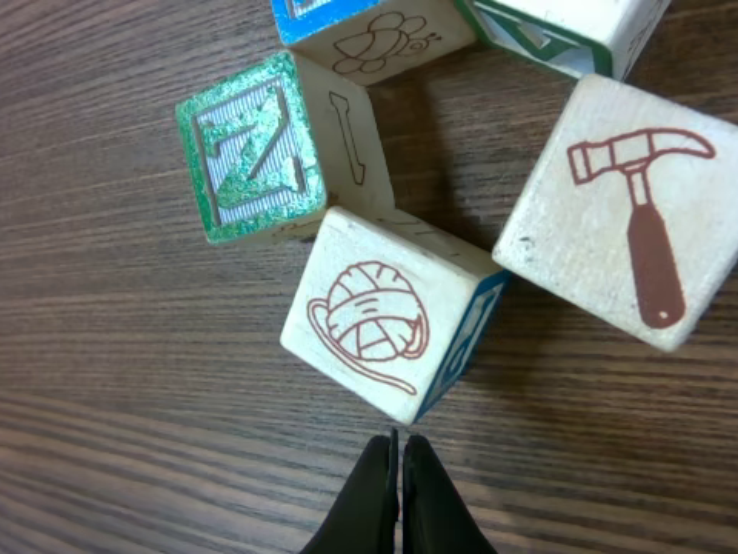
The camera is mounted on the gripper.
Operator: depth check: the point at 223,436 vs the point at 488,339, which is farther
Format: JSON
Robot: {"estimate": "point at 223,436"}
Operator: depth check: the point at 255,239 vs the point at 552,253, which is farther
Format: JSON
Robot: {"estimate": "point at 255,239"}
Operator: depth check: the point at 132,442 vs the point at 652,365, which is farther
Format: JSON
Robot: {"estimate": "point at 132,442"}
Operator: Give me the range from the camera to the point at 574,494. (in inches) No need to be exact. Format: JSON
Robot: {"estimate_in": 4}
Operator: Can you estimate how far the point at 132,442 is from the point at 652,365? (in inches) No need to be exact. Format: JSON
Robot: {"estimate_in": 6}
